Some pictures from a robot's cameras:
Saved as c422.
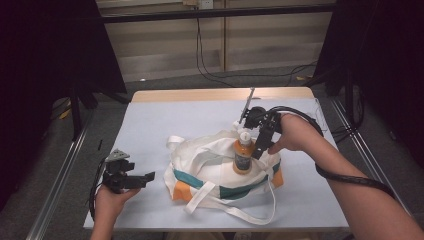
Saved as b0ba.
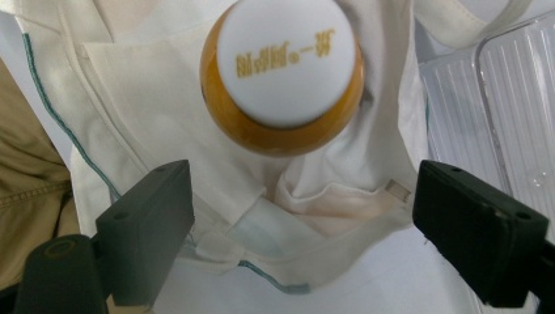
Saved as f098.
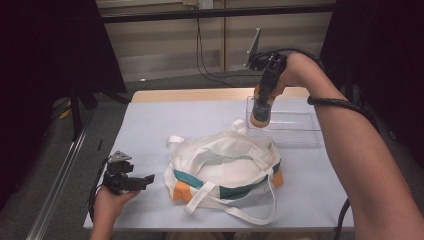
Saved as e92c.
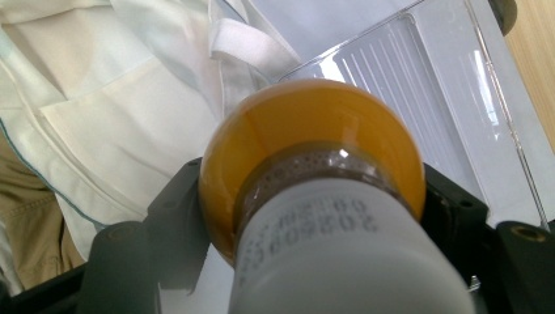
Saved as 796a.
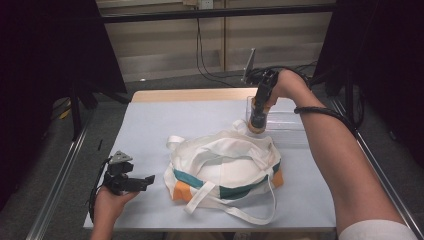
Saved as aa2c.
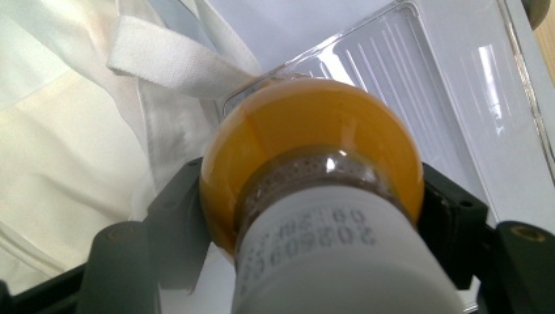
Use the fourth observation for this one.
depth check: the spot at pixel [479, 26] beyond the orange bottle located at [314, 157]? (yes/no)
yes
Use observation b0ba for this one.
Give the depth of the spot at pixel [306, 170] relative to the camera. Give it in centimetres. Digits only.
18.4
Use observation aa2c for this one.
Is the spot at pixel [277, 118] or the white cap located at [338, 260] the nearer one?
white cap located at [338, 260]
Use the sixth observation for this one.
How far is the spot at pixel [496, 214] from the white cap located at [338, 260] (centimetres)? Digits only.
28.9
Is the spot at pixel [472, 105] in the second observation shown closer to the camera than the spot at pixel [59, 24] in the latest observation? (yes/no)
no
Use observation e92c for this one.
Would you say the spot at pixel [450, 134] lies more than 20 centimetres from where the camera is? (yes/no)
yes
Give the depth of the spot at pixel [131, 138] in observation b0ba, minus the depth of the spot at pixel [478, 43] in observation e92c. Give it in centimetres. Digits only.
-10.9
